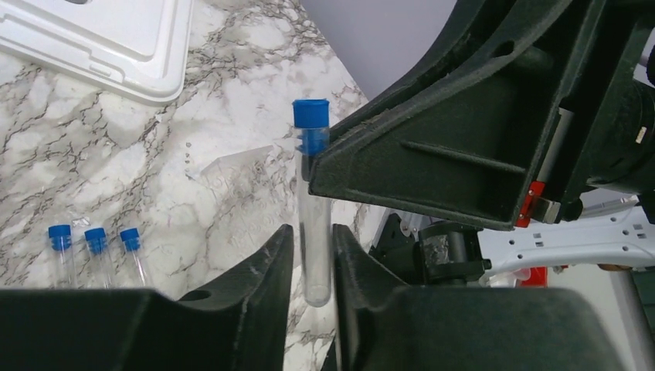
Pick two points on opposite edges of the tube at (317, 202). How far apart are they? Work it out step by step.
Real size ~ 1.2 cm
Endpoints: (298, 204), (329, 202)
Size in pixels = sqrt((329 - 298)**2 + (204 - 202)**2) = 31 px
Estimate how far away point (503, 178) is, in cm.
12.9
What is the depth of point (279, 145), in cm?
43.6
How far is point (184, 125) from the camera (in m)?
0.346
